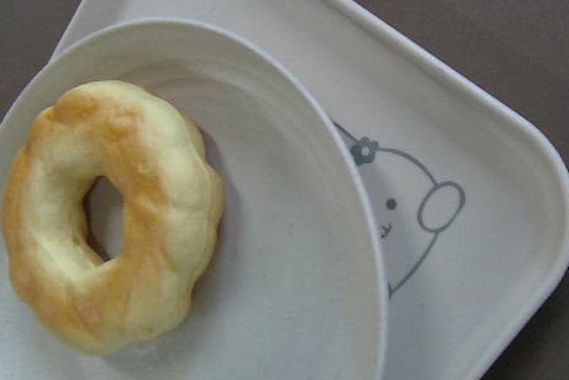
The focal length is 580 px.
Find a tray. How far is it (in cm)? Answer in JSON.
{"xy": [471, 188], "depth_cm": 18.1}
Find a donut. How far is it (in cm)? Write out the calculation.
Location: (112, 131)
Endpoints: (57, 335), (160, 98)
Size in the image = sqrt((160 - 57)^2 + (335 - 98)^2) = 258 px
Real size ≈ 9.7 cm
Depth = focal length * real size / size in the image = 580 * 9.7 / 258 = 21.8 cm
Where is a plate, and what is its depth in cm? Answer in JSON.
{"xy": [278, 345], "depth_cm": 20.5}
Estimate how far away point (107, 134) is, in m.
0.207
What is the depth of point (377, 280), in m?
0.182
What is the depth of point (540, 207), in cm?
16.9
